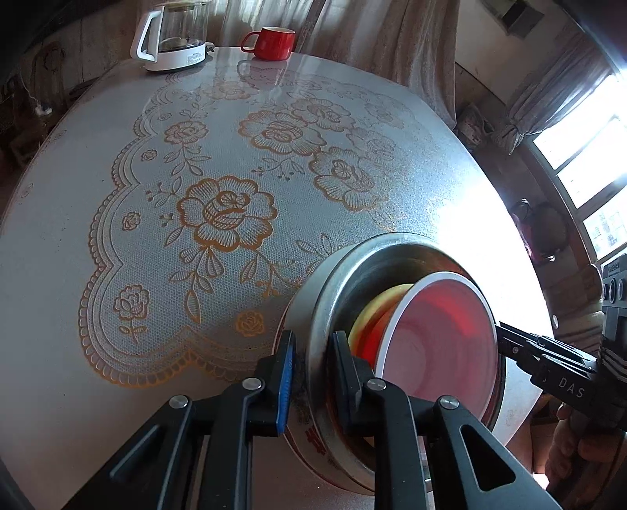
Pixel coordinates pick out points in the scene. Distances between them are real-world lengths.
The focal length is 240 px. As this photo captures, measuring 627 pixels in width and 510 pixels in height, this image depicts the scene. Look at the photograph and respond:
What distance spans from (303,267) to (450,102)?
213.6cm

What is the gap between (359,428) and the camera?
0.064 m

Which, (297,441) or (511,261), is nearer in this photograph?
(297,441)

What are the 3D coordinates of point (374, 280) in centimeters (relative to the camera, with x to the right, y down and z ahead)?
(4.0, 0.4, 15.2)

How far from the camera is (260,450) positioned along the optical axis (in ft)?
0.440

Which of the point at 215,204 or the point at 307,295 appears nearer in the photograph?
the point at 307,295

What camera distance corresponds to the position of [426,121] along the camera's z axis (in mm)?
491

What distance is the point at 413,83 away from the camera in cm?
117.9

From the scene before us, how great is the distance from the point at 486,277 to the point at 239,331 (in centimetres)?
34.1

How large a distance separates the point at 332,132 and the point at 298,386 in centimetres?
32.9

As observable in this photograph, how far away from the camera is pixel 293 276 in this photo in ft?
0.648

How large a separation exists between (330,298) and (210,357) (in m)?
0.098

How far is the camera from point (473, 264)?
29.2cm

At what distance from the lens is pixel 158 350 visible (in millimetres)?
141

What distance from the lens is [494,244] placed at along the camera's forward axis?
343 mm

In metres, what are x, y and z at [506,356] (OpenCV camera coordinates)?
(0.146, 0.061, 0.129)

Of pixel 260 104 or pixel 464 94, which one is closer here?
pixel 260 104

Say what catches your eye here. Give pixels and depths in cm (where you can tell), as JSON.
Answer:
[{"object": "glass kettle", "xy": [176, 35]}, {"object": "red mug", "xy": [270, 42]}, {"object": "red bowl", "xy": [372, 345], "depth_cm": 11.9}, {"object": "round desk", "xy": [117, 274], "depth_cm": 14.8}]
